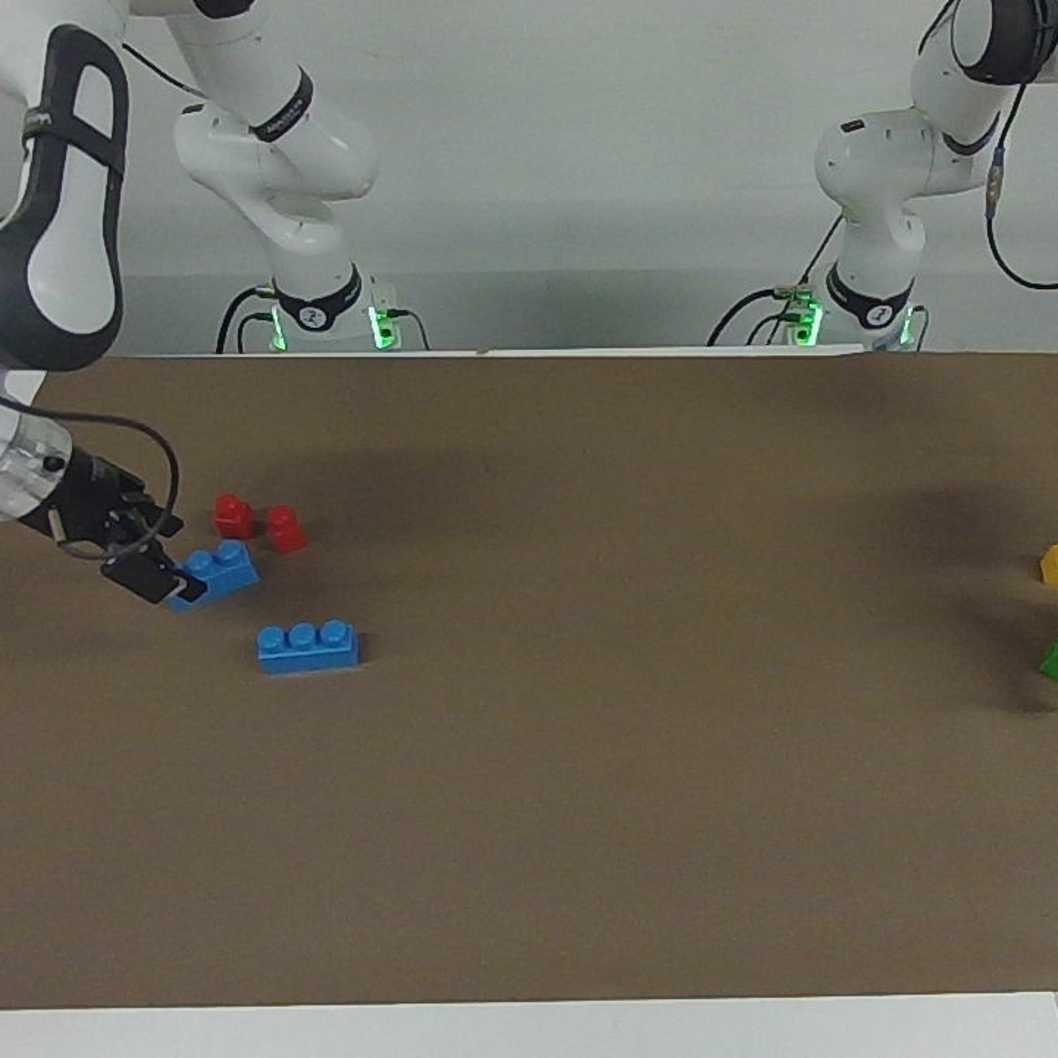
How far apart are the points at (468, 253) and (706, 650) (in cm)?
119.0
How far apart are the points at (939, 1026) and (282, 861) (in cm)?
60.3
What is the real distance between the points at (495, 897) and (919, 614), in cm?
54.5
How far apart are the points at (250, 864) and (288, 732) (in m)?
0.131
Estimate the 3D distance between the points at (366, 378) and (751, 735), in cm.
68.6
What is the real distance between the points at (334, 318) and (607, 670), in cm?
68.7
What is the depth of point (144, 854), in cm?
84.5
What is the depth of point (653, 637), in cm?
99.2
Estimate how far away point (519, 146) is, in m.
1.671
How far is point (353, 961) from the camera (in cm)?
79.5
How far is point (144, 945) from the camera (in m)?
0.803
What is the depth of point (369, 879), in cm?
83.9
